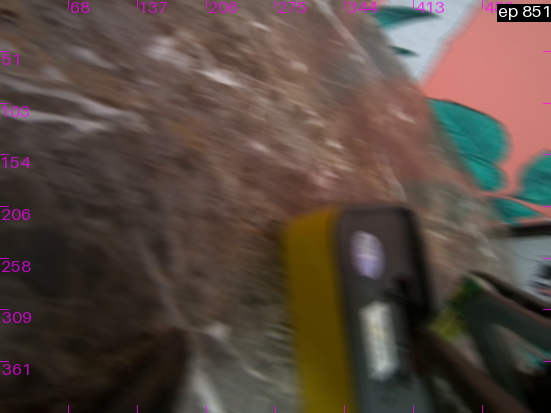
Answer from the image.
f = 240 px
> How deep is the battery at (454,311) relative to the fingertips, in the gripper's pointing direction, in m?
0.027 m
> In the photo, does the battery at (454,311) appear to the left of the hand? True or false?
False
